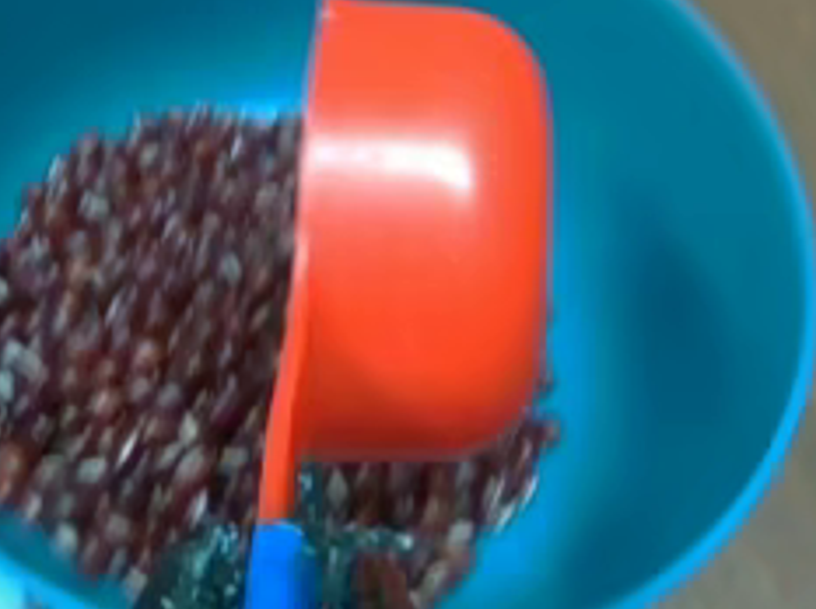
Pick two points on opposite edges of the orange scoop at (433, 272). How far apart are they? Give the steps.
Physical size ≈ 3.1 cm
Opposite edges: (297, 257), (544, 285)
Apparent size = sqrt((544 - 297)^2 + (285 - 257)^2) = 249 px
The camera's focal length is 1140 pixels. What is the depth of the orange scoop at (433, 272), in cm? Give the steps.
Distance from the camera = focal length * physical size / apparent size = 1140 * 3.1 / 249 = 14.2 cm
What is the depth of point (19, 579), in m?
0.142
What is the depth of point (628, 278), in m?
0.235
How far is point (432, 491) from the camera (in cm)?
21.4
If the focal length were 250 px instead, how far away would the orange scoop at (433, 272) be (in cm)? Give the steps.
Distance from the camera = focal length * physical size / apparent size = 250 * 3.1 / 249 = 3.1 cm
